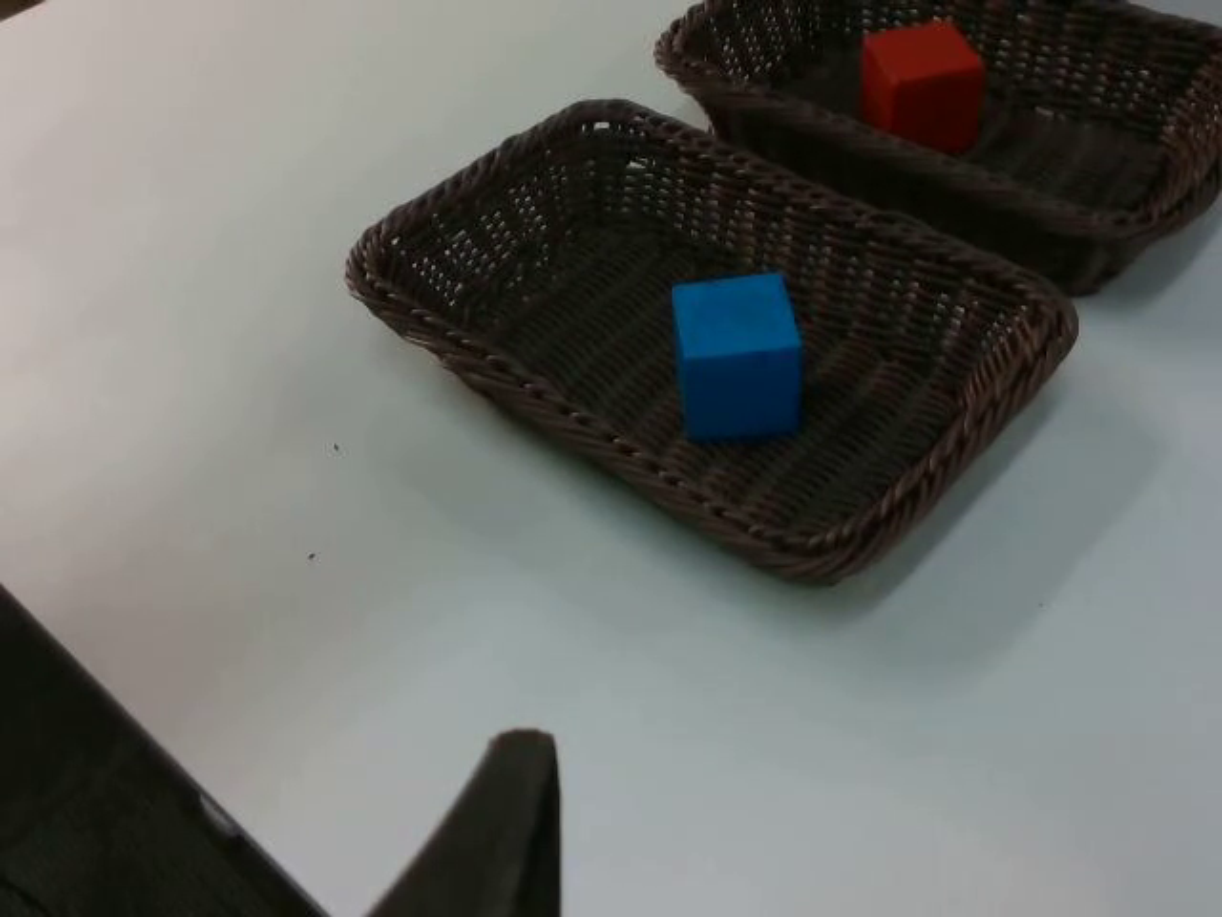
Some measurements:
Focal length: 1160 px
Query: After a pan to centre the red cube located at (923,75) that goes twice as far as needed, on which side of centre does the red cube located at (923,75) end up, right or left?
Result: left
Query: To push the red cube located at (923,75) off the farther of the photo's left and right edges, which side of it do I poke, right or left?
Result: right
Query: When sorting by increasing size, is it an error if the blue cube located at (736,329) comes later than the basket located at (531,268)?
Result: yes
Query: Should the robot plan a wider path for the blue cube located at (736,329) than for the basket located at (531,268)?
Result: no
